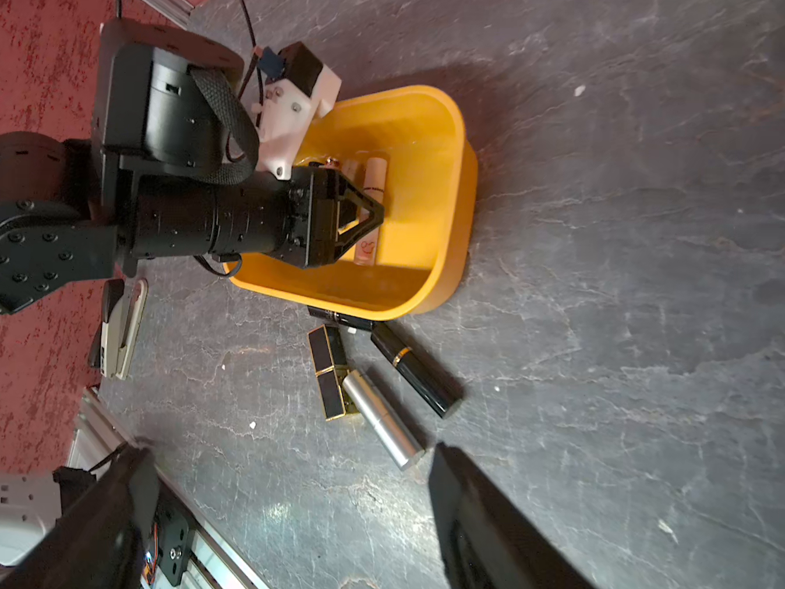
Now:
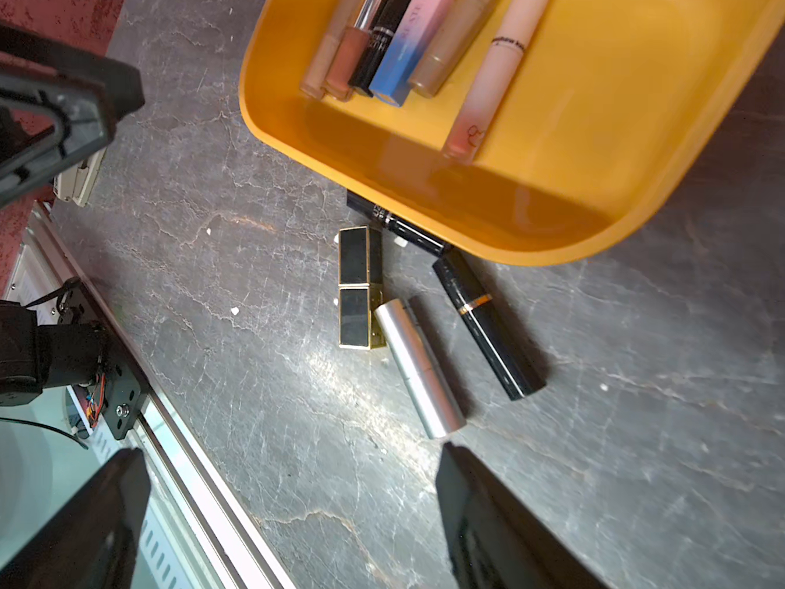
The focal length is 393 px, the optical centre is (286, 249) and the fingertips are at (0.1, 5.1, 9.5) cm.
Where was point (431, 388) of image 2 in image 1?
[390, 429]
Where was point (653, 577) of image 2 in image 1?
[573, 523]
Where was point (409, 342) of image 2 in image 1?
[367, 398]
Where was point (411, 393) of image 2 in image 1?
[381, 440]
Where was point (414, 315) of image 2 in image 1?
[370, 379]
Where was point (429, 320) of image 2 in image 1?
[383, 381]
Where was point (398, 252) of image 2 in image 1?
[352, 338]
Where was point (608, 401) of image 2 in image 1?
[502, 397]
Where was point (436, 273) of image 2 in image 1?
[374, 343]
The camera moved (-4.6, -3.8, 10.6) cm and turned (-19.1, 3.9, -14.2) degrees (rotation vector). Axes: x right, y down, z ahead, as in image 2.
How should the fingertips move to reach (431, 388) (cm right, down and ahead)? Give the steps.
Same point in image 1: (390, 429)
Lens distortion: small
Without the rotation = (390, 429) rotated by (19.1, -3.9, 14.2) degrees = (327, 301)
Shift in x = 327 - 431 = -104 px
Pixels from centre = 327 - 286 = 41 px
Depth = (focal length * move right - pixels from centre * move ahead) / shift = (393 * (-4.6) - 41 * 10.6) / (-104) = (-1807.8 - 434.6) / (-104) = -2242.4 / (-104) = 21.6 cm
Right of the camera ≈ 7.9 cm
Down from the camera ≈ 7.1 cm
Offset = (right, down, depth) - fingertips = (7.9, 7.1, 21.6) - (0.1, 5.1, 9.5) = (7.8, 2.0, 12.1) cm
Between the fingers? no
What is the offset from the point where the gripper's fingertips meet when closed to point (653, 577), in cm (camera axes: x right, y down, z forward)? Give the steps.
Same point in image 1: (573, 523)
Lens distortion: small
Without the rotation = (573, 523) rotated by (19.1, -3.9, 14.2) degrees = (446, 399)
Shift in x = 446 - 653 = -207 px
Pixels from centre = 446 - 286 = 160 px
Depth = (focal length * move right - pixels from centre * move ahead) / shift = (393 * (-4.6) - 160 * 10.6) / (-207) = (-1807.8 - 1696) / (-207) = -3503.8 / (-207) = 16.9 cm
Right of the camera ≈ 15.9 cm
Down from the camera ≈ 13.2 cm
Offset = (right, down, depth) - fingertips = (15.9, 13.2, 16.9) - (0.1, 5.1, 9.5) = (15.8, 8.1, 7.4) cm
Between the fingers? no
